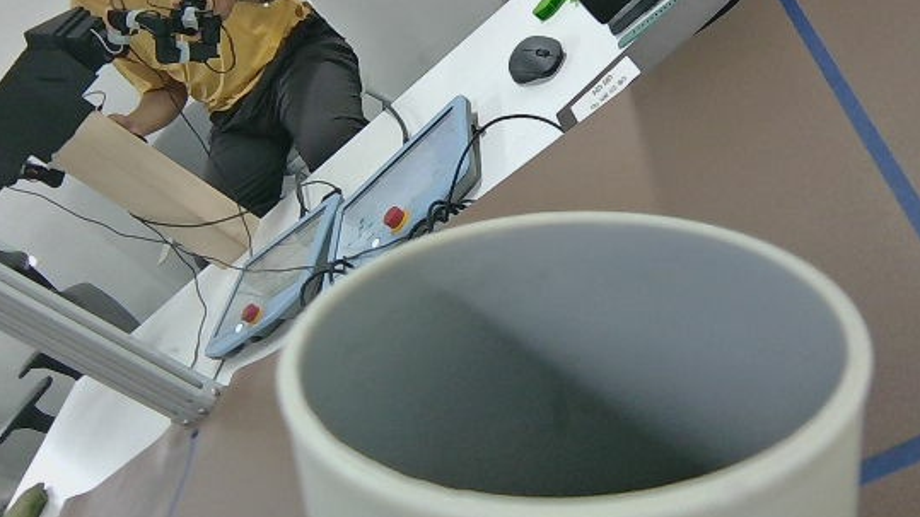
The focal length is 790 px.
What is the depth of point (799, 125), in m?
0.508
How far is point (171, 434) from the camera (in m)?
0.983
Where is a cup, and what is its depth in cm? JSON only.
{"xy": [564, 384], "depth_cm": 16.1}
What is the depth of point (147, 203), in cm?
157.4
